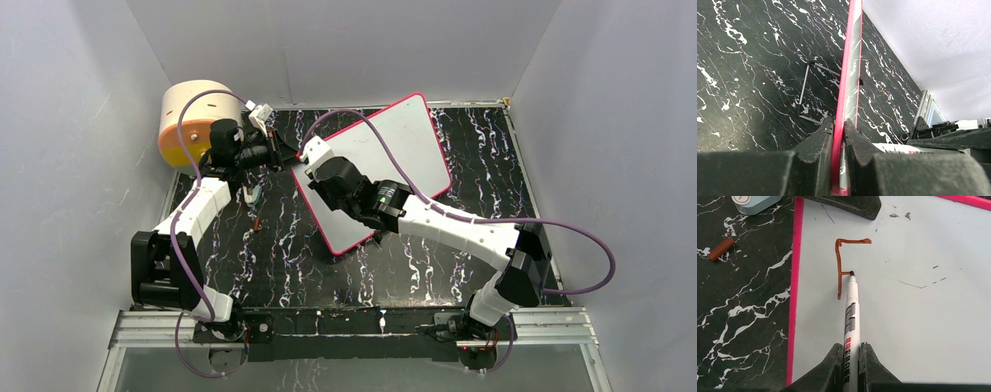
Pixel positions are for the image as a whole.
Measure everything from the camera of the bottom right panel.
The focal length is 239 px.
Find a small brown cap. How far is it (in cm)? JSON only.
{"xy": [720, 248], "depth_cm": 34.5}
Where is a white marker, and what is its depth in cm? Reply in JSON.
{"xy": [850, 315], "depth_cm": 15.6}
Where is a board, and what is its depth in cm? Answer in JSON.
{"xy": [972, 329], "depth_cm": 23.5}
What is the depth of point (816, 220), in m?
0.17
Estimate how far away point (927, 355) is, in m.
0.26
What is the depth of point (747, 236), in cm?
36.2
